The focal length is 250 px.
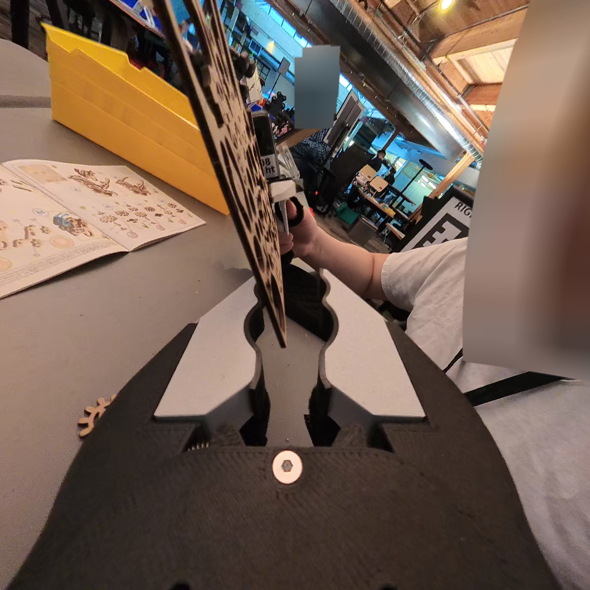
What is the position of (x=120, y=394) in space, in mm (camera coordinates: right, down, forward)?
(-48, 28, 69)

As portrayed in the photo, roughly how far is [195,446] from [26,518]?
120 mm

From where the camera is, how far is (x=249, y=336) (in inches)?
3.54

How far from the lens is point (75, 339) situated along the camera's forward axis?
0.169m

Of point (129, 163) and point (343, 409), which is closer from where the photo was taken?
point (343, 409)

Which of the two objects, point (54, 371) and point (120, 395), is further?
point (54, 371)

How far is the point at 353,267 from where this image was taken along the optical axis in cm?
46.5

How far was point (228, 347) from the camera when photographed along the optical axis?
0.084 m

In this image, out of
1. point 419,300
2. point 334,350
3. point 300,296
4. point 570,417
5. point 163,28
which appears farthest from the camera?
point 419,300

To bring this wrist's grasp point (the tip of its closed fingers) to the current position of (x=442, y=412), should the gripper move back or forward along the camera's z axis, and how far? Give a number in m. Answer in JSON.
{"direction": "back", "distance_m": 0.089}

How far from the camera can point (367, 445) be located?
0.067 metres

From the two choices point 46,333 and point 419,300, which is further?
point 419,300

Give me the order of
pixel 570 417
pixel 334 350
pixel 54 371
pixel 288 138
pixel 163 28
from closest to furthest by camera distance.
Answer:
pixel 163 28 < pixel 334 350 < pixel 54 371 < pixel 570 417 < pixel 288 138

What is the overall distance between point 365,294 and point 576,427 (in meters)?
0.334

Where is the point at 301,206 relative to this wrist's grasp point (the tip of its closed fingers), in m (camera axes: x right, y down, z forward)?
(0.008, -0.092, 0.144)

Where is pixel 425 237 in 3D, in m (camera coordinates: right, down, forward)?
(0.423, -0.187, 0.803)

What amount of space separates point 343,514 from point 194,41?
0.387 ft

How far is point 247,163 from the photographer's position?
0.369 ft

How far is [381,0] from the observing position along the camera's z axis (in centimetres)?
396.0

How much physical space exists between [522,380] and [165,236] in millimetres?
426

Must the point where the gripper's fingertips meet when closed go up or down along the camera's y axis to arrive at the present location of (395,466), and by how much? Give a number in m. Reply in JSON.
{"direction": "down", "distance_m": 0.049}

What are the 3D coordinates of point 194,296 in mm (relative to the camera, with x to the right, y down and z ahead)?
(-106, 1, 262)

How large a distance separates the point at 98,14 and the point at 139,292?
4.696 m

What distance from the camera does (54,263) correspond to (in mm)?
193

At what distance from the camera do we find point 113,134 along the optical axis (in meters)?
0.362

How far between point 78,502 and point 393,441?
2.62 inches

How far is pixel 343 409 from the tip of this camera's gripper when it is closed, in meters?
0.097
